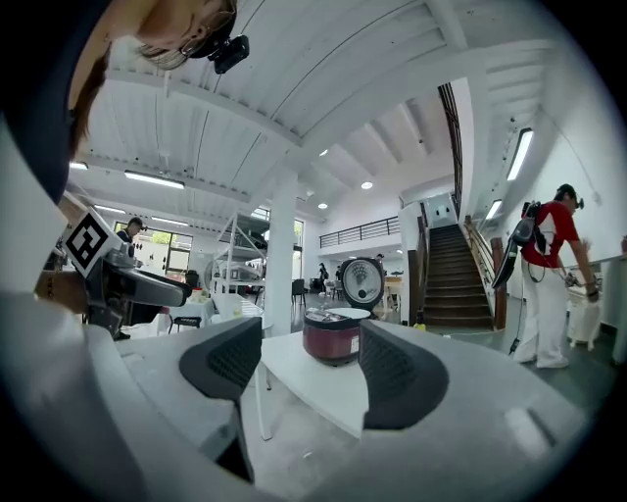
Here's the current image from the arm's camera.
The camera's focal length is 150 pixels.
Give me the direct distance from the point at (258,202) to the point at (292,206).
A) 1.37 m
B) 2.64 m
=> A)
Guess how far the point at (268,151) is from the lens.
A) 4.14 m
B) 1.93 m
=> B)
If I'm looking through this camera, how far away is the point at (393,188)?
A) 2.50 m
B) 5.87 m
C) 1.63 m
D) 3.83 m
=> B)
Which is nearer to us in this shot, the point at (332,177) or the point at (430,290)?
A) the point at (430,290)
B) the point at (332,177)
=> A)
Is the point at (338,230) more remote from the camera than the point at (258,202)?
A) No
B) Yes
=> B)
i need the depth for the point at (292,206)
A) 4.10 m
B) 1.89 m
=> B)
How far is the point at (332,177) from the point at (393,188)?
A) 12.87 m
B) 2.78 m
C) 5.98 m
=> B)
